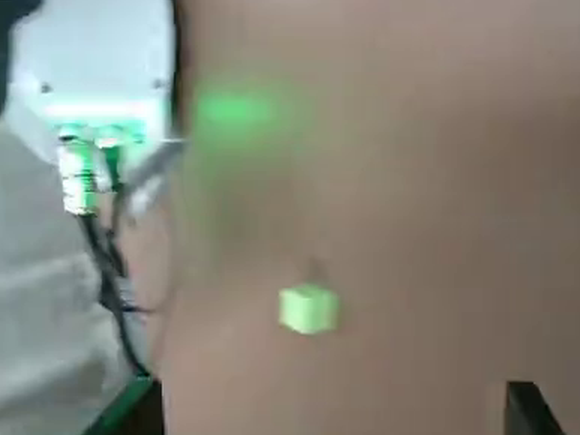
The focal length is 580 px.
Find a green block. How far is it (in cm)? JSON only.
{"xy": [307, 305], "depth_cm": 31.8}
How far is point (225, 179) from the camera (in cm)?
39.8
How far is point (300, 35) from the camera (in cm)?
31.6
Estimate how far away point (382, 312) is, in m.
0.28
